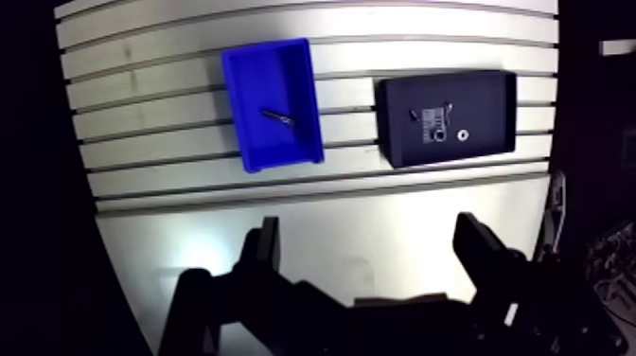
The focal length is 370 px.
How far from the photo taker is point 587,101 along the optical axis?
1440 millimetres

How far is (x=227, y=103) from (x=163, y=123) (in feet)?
0.332

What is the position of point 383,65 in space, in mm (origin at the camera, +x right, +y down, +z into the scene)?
(110, -161, 478)

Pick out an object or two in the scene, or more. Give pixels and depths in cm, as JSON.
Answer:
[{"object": "black tray", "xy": [486, 103], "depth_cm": 49.6}, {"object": "blue bin", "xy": [248, 84], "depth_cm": 47.9}, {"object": "pale washer", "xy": [463, 135], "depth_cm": 51.3}, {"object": "dark bolt", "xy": [278, 118], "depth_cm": 49.3}]

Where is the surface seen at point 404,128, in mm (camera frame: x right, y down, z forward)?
(144, -77, 507)

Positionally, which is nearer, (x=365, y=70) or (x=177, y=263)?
(x=365, y=70)

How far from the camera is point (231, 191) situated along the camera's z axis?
0.544 m

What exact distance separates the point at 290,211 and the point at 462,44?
361 millimetres

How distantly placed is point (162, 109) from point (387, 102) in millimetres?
316

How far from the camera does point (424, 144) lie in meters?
0.517

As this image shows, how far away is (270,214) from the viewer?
1.798ft

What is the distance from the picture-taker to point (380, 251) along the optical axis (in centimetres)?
58.3

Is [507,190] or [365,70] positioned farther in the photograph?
[507,190]

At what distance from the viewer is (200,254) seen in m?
0.570

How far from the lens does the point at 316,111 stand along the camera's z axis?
0.430 m

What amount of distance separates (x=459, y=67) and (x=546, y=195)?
0.979ft

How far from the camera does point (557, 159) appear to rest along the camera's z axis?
5.093 feet

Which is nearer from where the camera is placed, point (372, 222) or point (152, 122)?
point (152, 122)
